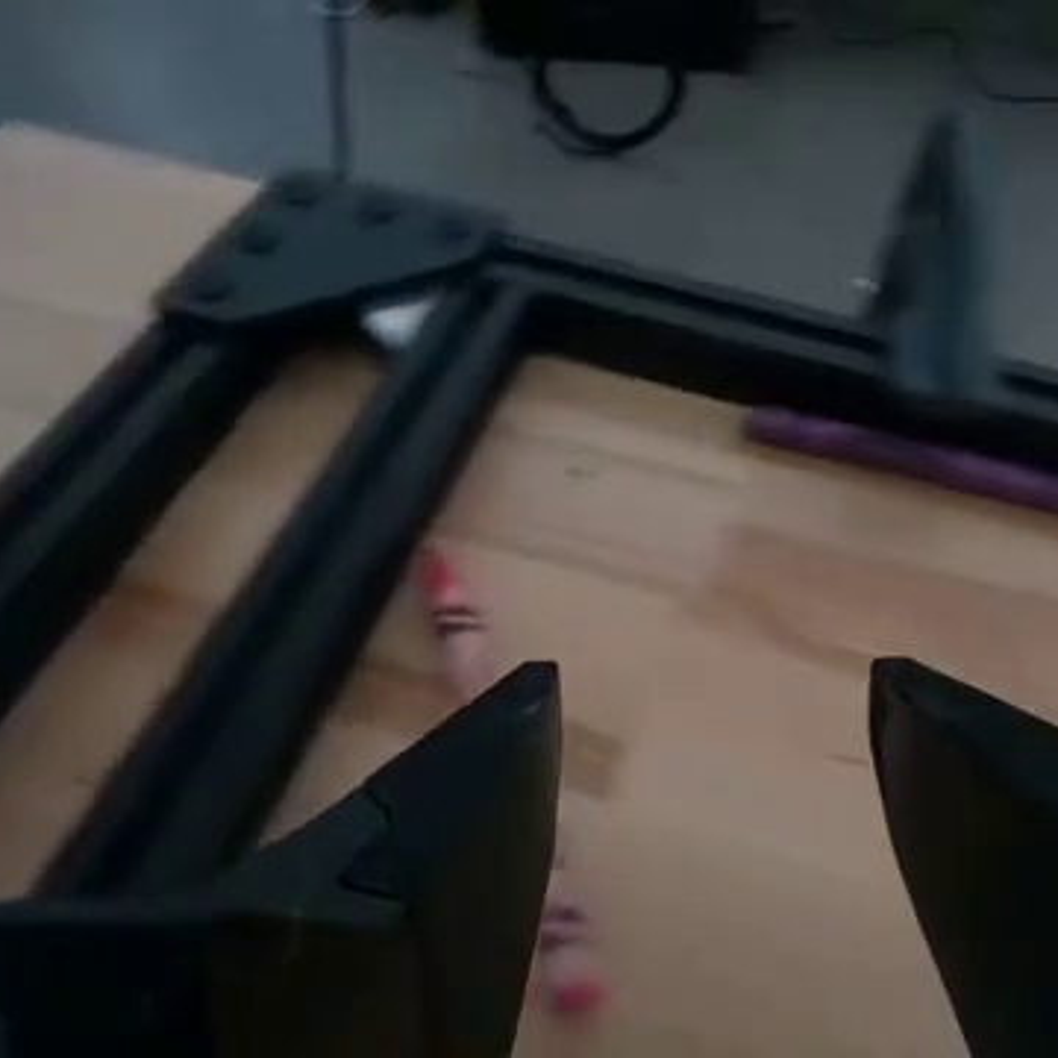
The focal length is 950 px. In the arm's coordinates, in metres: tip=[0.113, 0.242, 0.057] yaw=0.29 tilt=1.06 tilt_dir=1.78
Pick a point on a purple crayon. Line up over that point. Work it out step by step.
Purple crayon: at (930, 465)
Spot straight below the gripper: (648, 905)
Offset right in the image: about 0.066 m
Offset up in the image: about 0.101 m
Image right, in the arm's axes = (cos(yaw), sin(yaw)) = (cos(0.29), sin(0.29)) = (0.958, 0.286)
Image up, in the arm's axes = (-sin(yaw), cos(yaw)) = (-0.286, 0.958)
Move = offset right * image right + offset up * image up = 0.066 * (0.958, 0.286) + 0.101 * (-0.286, 0.958) = (0.034, 0.116) m
Goal = tip + move = (0.113, 0.242) + (0.034, 0.116) = (0.147, 0.358) m
Distance to move = sqrt(0.034^2 + 0.116^2) = 0.121 m
Lined up already (within 0.02 m)? 0.121 >= 0.02, so no
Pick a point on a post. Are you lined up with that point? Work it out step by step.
Post: at (941, 218)
Spot straight below the gripper: (648, 905)
Offset right in the image: about 0.066 m
Offset up in the image: about 0.152 m
Image right, in the arm's axes = (cos(yaw), sin(yaw)) = (cos(0.29), sin(0.29)) = (0.958, 0.286)
Image up, in the arm's axes = (-sin(yaw), cos(yaw)) = (-0.286, 0.958)
Move = offset right * image right + offset up * image up = 0.066 * (0.958, 0.286) + 0.152 * (-0.286, 0.958) = (0.020, 0.164) m
Goal = tip + move = (0.113, 0.242) + (0.020, 0.164) = (0.133, 0.406) m
Distance to move = sqrt(0.020^2 + 0.164^2) = 0.165 m
Lined up (within 0.02 m)? 0.165 >= 0.02, so no
